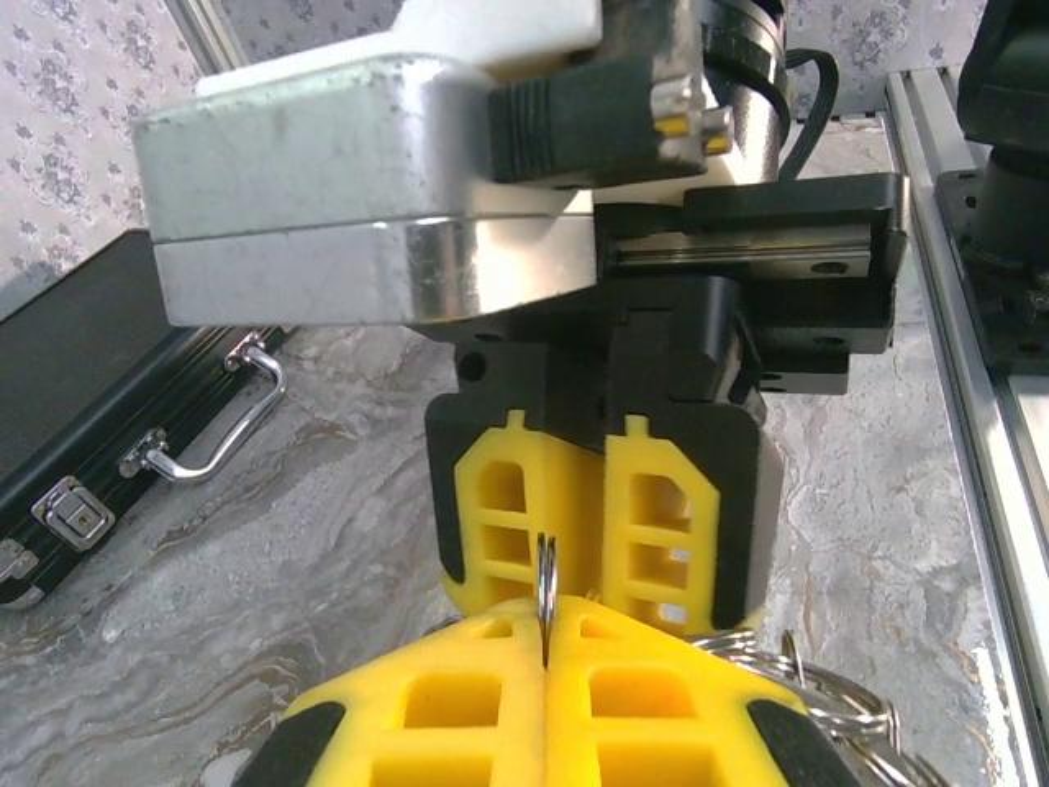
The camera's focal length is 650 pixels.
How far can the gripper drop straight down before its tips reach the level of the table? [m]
0.174 metres
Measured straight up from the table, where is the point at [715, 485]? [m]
0.174 metres
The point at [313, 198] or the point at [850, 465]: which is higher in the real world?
the point at [313, 198]
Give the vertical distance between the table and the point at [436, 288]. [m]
0.231 metres
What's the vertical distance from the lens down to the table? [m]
0.261 metres
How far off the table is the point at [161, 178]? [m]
0.241 metres
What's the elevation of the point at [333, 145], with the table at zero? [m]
0.243 metres
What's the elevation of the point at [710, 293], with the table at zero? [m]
0.197 metres
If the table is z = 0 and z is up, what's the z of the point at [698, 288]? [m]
0.197 metres
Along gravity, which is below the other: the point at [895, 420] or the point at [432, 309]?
the point at [895, 420]
